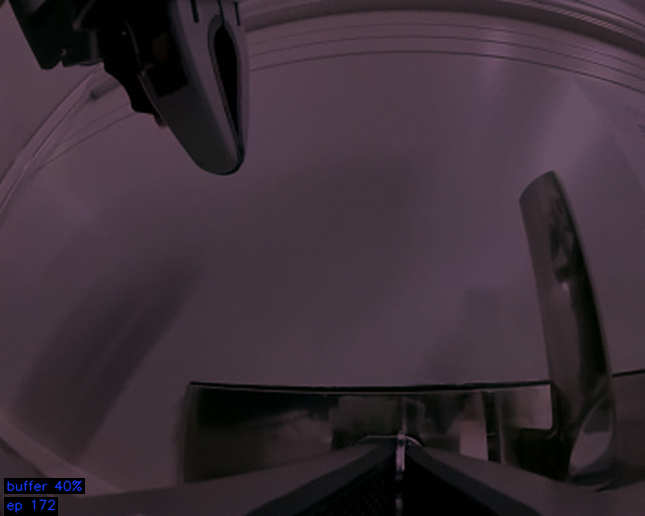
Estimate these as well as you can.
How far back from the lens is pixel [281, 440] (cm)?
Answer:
13.2
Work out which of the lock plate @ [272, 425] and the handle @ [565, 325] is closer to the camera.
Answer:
handle
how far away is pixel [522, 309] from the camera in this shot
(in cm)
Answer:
13.2
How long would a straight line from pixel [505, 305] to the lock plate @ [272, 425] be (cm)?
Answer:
15.3
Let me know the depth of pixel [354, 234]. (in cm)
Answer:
19.4
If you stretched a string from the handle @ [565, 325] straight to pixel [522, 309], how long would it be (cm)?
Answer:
6.9
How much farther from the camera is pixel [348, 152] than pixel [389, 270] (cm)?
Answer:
7.3
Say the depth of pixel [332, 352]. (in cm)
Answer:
15.3
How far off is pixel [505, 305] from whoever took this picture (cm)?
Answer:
13.6
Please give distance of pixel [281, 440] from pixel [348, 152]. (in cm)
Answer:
22.4
